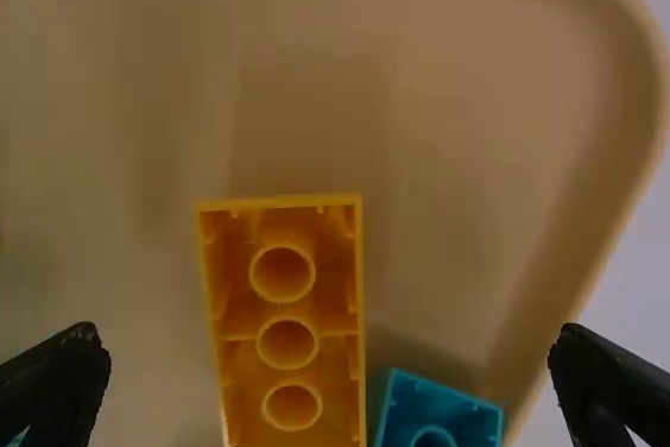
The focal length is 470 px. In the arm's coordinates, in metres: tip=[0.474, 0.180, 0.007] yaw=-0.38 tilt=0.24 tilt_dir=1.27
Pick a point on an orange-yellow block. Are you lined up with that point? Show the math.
Orange-yellow block: at (290, 298)
Going straight down, the gripper lands at: (326, 341)
Offset right in the picture ≈ -0.007 m
Offset up in the picture ≈ 0.010 m
Picture right, in the arm's axes = (cos(yaw), sin(yaw)) = (cos(-0.38), sin(-0.38)) = (0.929, -0.371)
Picture up, in the arm's axes = (-sin(yaw), cos(yaw)) = (0.371, 0.929)
Move = offset right * picture right + offset up * picture up = -0.007 * (0.929, -0.371) + 0.010 * (0.371, 0.929) = (-0.003, 0.012) m
Target = tip + move = (0.474, 0.180) + (-0.003, 0.012) = (0.471, 0.192) m
Length of the move = sqrt((-0.003)^2 + 0.012^2) = 0.012 m
Lined up (within 0.02 m)? 0.012 < 0.02, so yes
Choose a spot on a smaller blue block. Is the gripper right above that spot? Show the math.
Smaller blue block: at (444, 417)
Going straight down, the gripper lands at: (326, 341)
Offset right in the picture ≈ 0.030 m
Offset up in the picture ≈ -0.031 m
Picture right, in the arm's axes = (cos(yaw), sin(yaw)) = (cos(-0.38), sin(-0.38)) = (0.929, -0.371)
Picture up, in the arm's axes = (-sin(yaw), cos(yaw)) = (0.371, 0.929)
Move = offset right * picture right + offset up * picture up = 0.030 * (0.929, -0.371) + (-0.031) * (0.371, 0.929) = (0.016, -0.040) m
Target = tip + move = (0.474, 0.180) + (0.016, -0.040) = (0.490, 0.140) m
Length of the move = sqrt(0.016^2 + (-0.040)^2) = 0.043 m
Lined up (within 0.02 m)? 0.043 >= 0.02, so no
